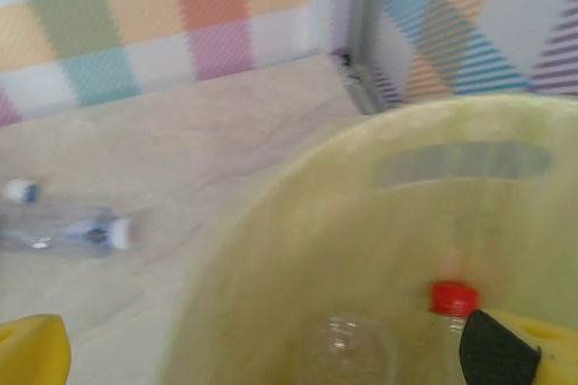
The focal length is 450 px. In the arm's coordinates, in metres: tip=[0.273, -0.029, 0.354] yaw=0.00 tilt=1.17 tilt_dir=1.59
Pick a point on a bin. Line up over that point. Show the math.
Bin: at (263, 269)
Going straight down, the gripper lands: below the image
Offset right in the image ~ -0.004 m
Offset up in the image ~ 0.057 m
Image right, in the arm's axes = (cos(yaw), sin(yaw)) = (cos(0.00), sin(0.00)) = (1.000, 0.000)
Image up, in the arm's axes = (-sin(yaw), cos(yaw)) = (0.000, 1.000)
Move = offset right * image right + offset up * image up = -0.004 * (1.000, 0.000) + 0.057 * (0.000, 1.000) = (-0.004, 0.057) m
Goal = tip + move = (0.273, -0.029) + (-0.004, 0.057) = (0.269, 0.028) m
Length of the move = sqrt((-0.004)**2 + 0.057**2) = 0.057 m
Lined up to begin with (within 0.02 m)? 0.057 >= 0.02, so no
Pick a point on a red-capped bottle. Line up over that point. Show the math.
Red-capped bottle: at (449, 349)
Going straight down, the gripper lands: below the image
Offset right in the image ~ 0.108 m
Offset up in the image ~ 0.062 m
Image right, in the arm's axes = (cos(yaw), sin(yaw)) = (cos(0.00), sin(0.00)) = (1.000, 0.000)
Image up, in the arm's axes = (-sin(yaw), cos(yaw)) = (0.000, 1.000)
Move = offset right * image right + offset up * image up = 0.108 * (1.000, 0.000) + 0.062 * (0.000, 1.000) = (0.108, 0.062) m
Goal = tip + move = (0.273, -0.029) + (0.108, 0.062) = (0.381, 0.033) m
Length of the move = sqrt(0.108**2 + 0.062**2) = 0.125 m
Lined up to begin with (within 0.02 m)? 0.125 >= 0.02, so no
